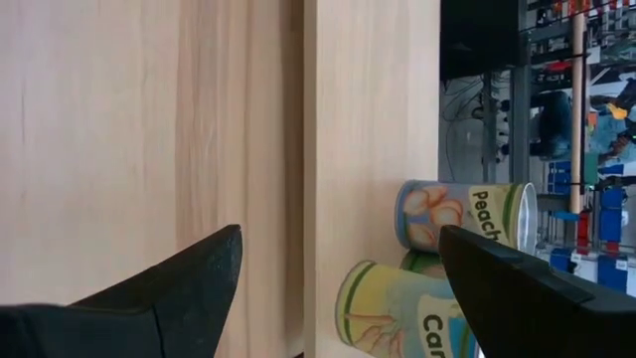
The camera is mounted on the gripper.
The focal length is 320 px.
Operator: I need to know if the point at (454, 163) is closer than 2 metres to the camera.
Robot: No.
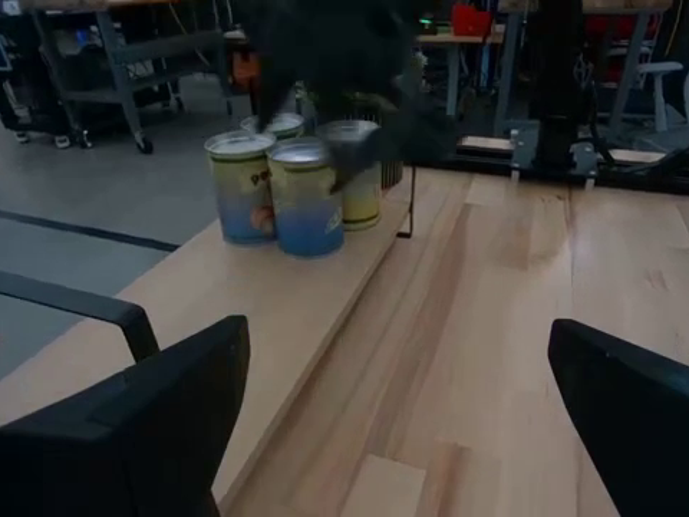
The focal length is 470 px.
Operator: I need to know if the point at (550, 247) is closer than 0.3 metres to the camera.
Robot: No.
